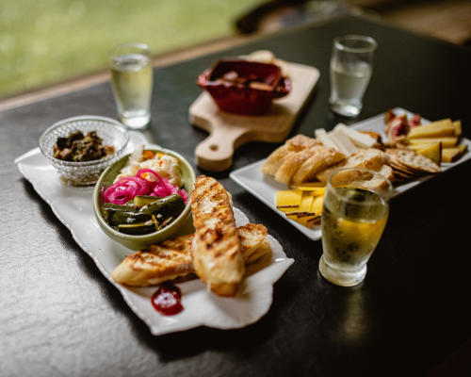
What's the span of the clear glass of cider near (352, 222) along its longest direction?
about 11.7 cm
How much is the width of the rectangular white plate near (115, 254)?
about 14.4 cm
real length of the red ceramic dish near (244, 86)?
about 13.4 cm
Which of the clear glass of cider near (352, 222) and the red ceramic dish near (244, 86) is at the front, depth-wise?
the clear glass of cider
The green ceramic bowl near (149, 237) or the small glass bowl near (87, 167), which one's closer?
the green ceramic bowl
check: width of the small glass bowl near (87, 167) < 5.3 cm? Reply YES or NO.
NO
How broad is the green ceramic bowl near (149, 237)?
about 11.0 cm
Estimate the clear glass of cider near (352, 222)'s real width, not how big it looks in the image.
about 6.2 cm
